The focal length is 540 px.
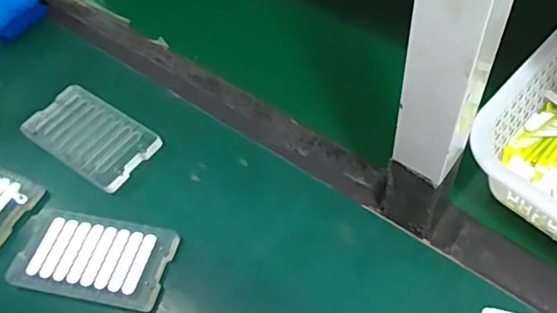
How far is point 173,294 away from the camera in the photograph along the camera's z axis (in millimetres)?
461

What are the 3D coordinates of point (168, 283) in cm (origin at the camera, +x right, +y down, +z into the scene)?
(-9.0, 10.6, 46.7)

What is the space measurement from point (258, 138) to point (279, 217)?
9.3 centimetres

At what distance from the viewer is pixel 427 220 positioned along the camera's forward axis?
412 mm

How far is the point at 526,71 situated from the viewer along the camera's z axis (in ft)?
1.46

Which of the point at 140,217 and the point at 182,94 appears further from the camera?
the point at 182,94

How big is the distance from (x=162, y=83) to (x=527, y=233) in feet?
1.28

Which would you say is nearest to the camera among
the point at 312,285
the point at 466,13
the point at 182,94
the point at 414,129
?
the point at 466,13

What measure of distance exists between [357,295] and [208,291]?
0.12m

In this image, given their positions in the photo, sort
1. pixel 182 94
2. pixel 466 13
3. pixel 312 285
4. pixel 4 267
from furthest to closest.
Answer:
pixel 182 94, pixel 4 267, pixel 312 285, pixel 466 13

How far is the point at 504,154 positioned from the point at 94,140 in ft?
1.26

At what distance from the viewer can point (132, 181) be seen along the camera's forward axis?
524 millimetres

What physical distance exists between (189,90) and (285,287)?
0.793ft

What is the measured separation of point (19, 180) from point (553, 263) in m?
0.48

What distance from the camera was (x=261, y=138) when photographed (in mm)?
526

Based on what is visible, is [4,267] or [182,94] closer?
[4,267]

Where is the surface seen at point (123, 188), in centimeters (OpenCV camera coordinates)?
(-14.1, 3.0, 52.2)

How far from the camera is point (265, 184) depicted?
1.614 ft

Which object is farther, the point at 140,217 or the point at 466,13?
the point at 140,217

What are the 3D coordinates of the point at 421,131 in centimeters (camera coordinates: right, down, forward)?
(9.4, -1.7, 34.0)

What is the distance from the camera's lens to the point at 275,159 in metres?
0.51

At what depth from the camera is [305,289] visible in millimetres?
437

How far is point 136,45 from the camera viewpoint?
0.62m
